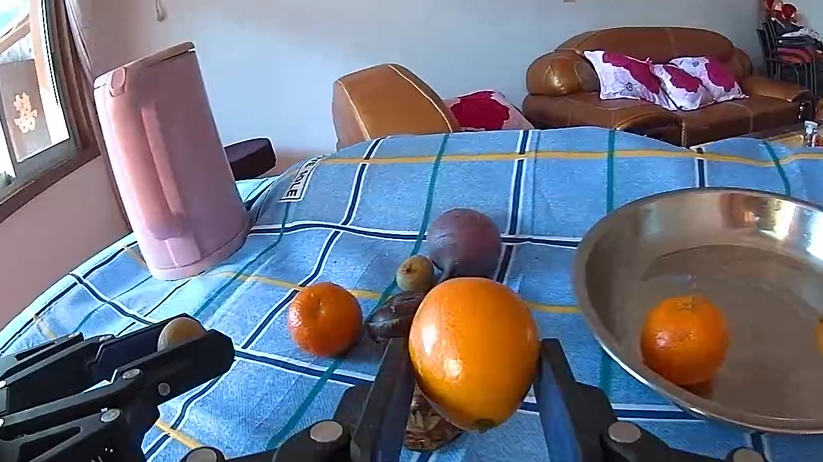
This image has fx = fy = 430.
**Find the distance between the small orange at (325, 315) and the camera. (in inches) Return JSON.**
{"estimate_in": 9}

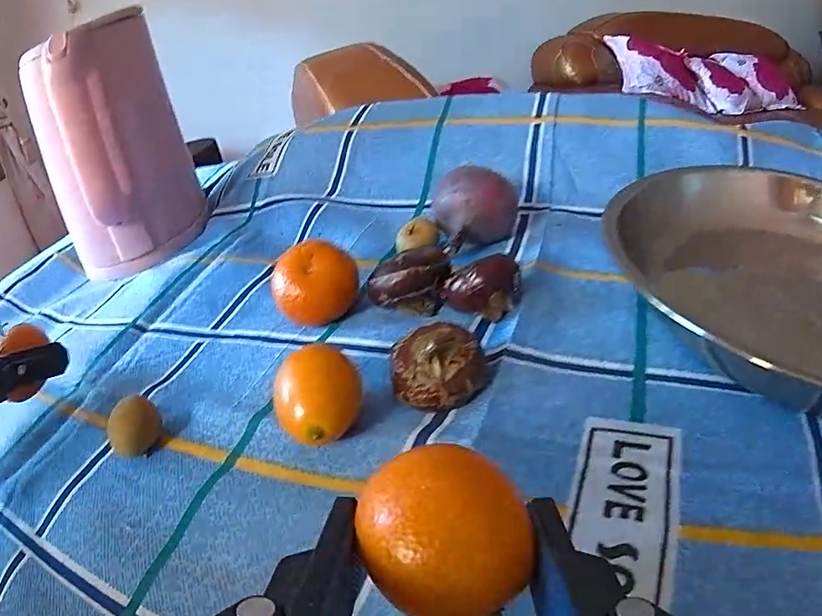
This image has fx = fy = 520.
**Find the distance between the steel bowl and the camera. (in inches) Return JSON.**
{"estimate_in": 9}

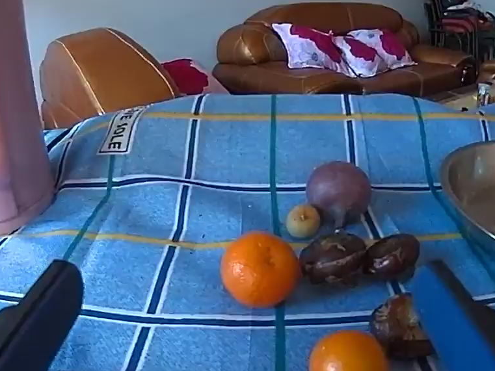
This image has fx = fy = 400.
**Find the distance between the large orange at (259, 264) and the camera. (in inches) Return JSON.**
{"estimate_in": 9}

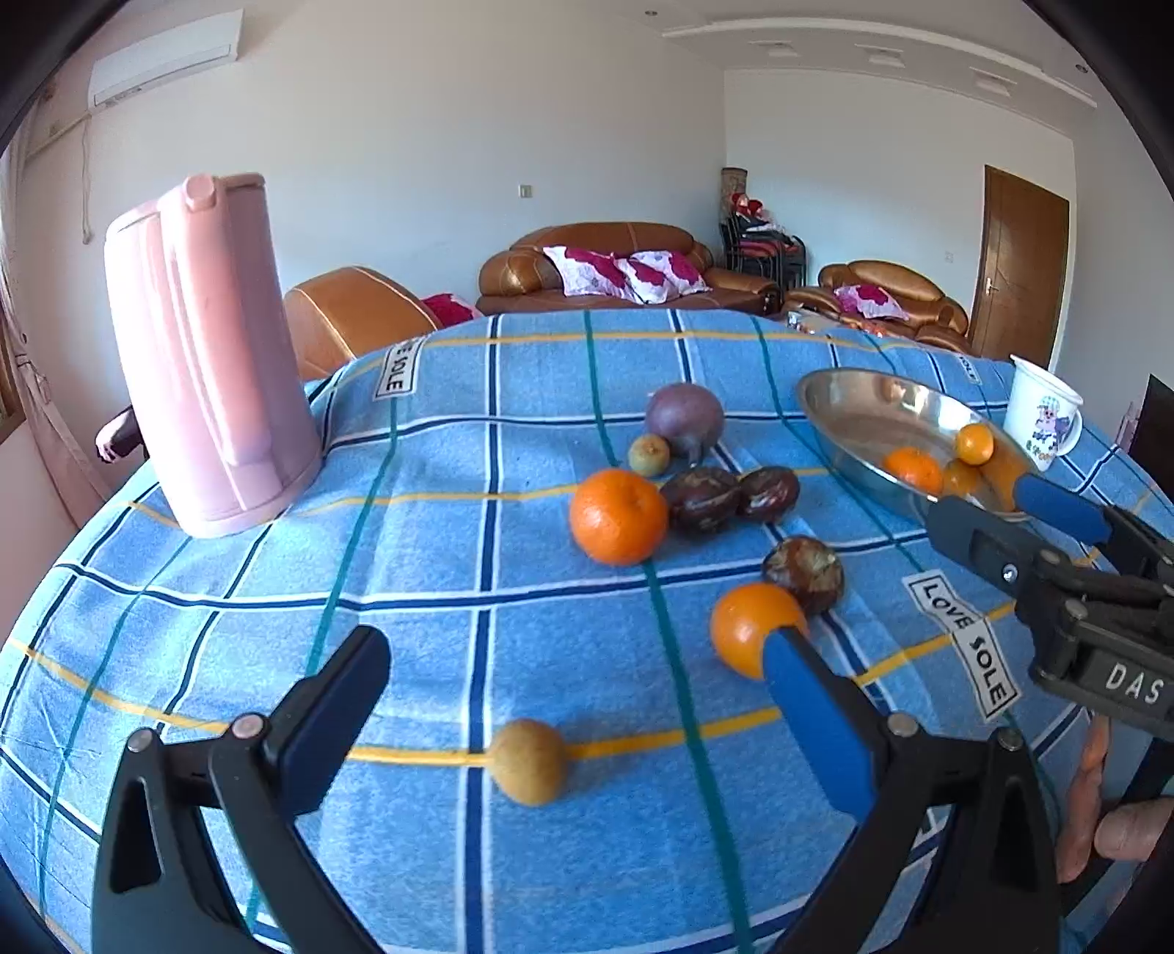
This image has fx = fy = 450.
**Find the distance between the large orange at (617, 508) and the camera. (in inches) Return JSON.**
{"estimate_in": 8}

